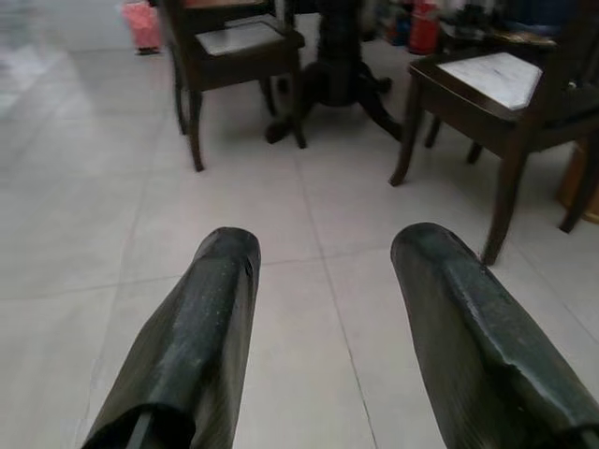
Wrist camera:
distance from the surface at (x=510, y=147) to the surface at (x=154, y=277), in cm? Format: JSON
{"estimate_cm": 90.3}
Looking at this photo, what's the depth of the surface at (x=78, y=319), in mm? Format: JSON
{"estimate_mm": 896}
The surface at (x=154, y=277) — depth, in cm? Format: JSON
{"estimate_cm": 98.5}
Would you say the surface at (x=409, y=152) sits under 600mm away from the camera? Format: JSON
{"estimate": false}
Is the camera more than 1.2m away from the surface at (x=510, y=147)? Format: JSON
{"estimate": false}
